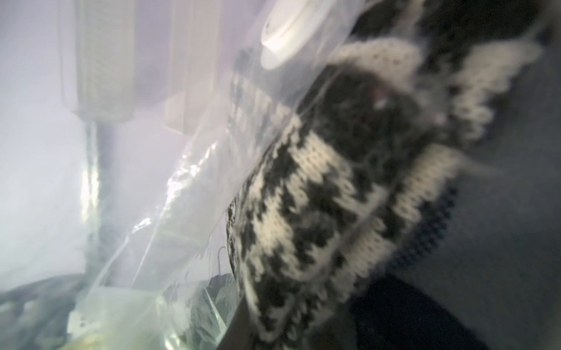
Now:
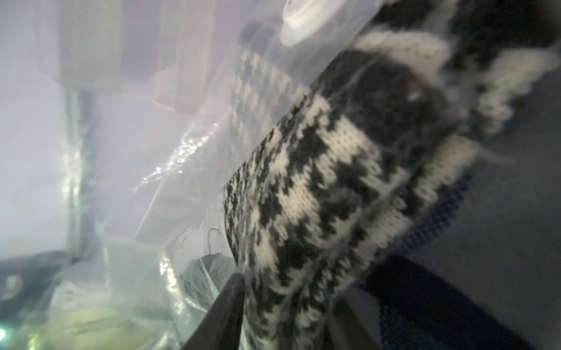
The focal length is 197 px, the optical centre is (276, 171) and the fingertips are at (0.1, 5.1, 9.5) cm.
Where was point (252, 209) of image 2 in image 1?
[236, 238]
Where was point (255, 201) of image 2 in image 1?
[237, 230]
